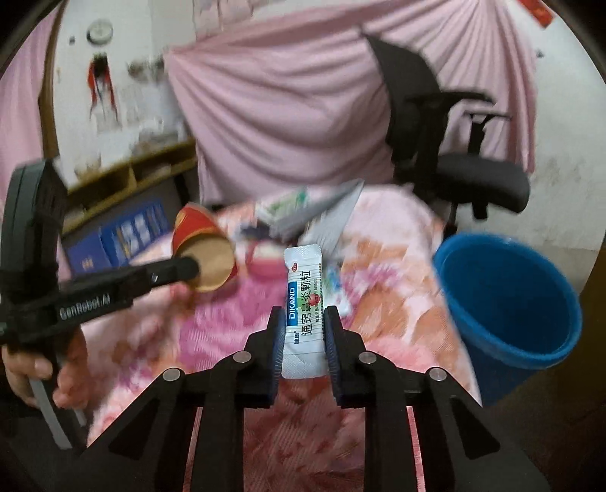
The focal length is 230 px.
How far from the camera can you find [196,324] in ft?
0.588

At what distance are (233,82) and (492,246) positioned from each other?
1245mm

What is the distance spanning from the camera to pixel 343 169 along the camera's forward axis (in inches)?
40.63

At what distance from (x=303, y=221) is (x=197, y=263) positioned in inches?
3.93

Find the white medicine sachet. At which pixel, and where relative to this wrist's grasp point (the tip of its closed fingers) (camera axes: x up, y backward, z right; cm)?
(305, 310), offset (0.5, 0.5, 0.1)

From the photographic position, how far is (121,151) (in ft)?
3.116

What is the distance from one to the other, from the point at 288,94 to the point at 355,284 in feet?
3.431

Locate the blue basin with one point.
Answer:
[508,302]

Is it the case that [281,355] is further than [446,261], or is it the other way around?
[446,261]

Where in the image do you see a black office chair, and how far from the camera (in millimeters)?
(483, 178), 416 millimeters

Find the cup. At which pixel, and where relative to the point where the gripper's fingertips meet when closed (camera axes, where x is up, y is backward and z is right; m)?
[206,251], offset (0.038, -0.035, -0.071)

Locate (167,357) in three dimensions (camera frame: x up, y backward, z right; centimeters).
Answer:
(-8.5, -15.4, -10.8)

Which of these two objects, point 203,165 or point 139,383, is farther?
point 203,165

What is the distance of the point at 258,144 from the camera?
1.062m

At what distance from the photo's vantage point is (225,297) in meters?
0.206

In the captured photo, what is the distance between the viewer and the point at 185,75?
2.998 ft

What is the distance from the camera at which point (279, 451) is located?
8.9cm

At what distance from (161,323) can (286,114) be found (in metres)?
1.054

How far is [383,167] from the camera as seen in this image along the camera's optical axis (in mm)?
968

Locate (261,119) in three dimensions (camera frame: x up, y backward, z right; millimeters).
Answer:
(654, -993, -192)

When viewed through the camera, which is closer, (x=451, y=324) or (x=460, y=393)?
(x=460, y=393)
